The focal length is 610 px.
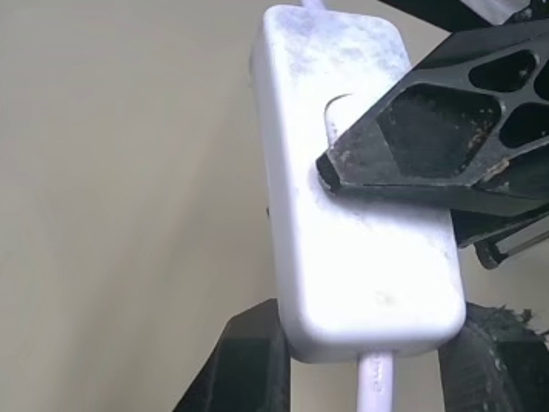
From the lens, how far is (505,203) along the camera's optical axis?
8.6 cm

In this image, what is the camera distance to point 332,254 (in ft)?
0.271

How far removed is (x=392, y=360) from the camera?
8.3 cm

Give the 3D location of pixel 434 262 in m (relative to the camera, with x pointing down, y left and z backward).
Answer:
(0.008, -0.023, -0.084)

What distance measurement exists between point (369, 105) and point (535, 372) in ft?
0.158

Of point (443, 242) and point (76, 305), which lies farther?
point (76, 305)

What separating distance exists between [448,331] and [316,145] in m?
0.033

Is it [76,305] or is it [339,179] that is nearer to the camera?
[339,179]

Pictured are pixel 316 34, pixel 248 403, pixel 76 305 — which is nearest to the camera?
pixel 248 403

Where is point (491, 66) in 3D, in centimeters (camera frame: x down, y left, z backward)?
(-2.1, -3.2, -9.0)

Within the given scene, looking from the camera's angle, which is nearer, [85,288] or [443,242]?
[443,242]

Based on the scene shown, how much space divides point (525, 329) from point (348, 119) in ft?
0.134

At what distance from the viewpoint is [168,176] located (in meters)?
0.271

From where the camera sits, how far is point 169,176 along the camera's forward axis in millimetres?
271

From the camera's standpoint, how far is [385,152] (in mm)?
88

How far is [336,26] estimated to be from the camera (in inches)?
4.16

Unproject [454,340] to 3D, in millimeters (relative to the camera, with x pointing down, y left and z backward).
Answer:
(19, -26, -84)

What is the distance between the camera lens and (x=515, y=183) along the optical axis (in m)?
0.085

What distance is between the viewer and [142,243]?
0.235m

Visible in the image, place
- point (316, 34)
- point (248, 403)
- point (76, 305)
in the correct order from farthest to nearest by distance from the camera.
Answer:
1. point (76, 305)
2. point (316, 34)
3. point (248, 403)

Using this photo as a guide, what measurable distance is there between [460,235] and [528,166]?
1.5 cm

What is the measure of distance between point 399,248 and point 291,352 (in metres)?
0.021
